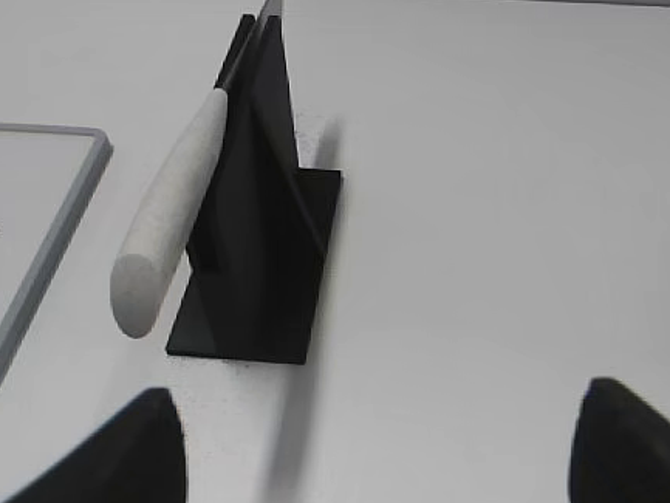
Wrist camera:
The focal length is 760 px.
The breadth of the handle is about two centimetres.
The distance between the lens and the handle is twenty-seven centimetres.
